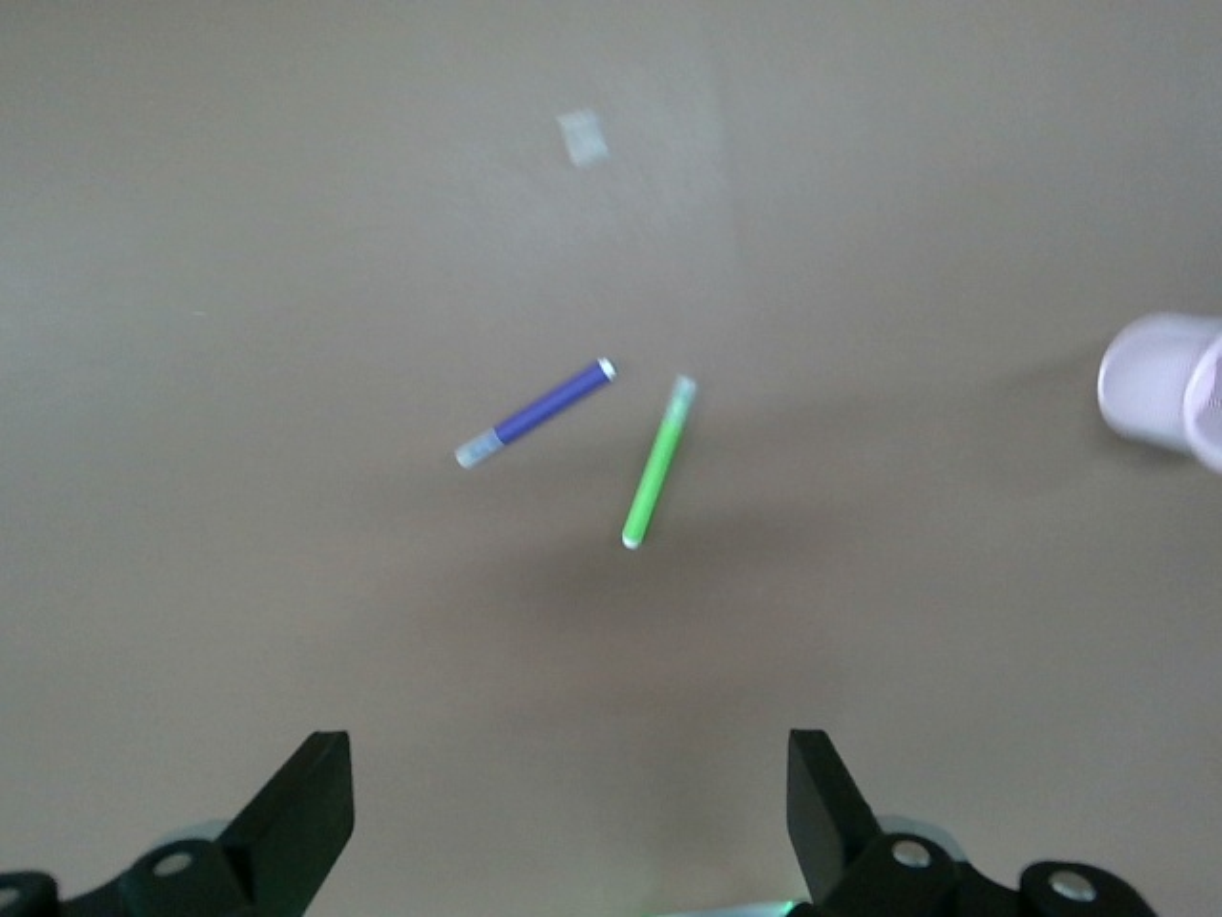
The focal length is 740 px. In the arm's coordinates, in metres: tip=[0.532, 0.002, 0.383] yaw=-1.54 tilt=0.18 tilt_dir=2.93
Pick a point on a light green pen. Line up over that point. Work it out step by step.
Light green pen: pixel (669, 438)
Spot straight below the gripper: (625, 411)
Error right in the picture ≈ 0.032 m
Error up in the picture ≈ -0.018 m
Picture right, in the arm's axes = (cos(yaw), sin(yaw)) = (cos(-1.54), sin(-1.54)) = (0.031, -1.000)
Picture up, in the arm's axes = (-sin(yaw), cos(yaw)) = (1.000, 0.031)
Move = error right · picture right + error up · picture up = 0.032 · (0.031, -1.000) + (-0.018) · (1.000, 0.031) = (-0.017, -0.033) m
Target = tip + move = (0.532, 0.002) + (-0.017, -0.033) = (0.515, -0.031) m
Distance to move = √((-0.017)² + (-0.033)²) = 0.037 m
Lined up before the move (within 0.02 m)? 0.037 ≥ 0.02, so no
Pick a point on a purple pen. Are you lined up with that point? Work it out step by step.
Purple pen: pixel (600, 371)
Spot straight below the gripper: (625, 411)
Error right in the picture ≈ -0.016 m
Error up in the picture ≈ 0.031 m
Picture right, in the arm's axes = (cos(yaw), sin(yaw)) = (cos(-1.54), sin(-1.54)) = (0.031, -1.000)
Picture up, in the arm's axes = (-sin(yaw), cos(yaw)) = (1.000, 0.031)
Move = error right · picture right + error up · picture up = -0.016 · (0.031, -1.000) + 0.031 · (1.000, 0.031) = (0.031, 0.017) m
Target = tip + move = (0.532, 0.002) + (0.031, 0.017) = (0.563, 0.019) m
Distance to move = √(0.031² + 0.017²) = 0.035 m
Lined up (within 0.02 m)? 0.035 ≥ 0.02, so no
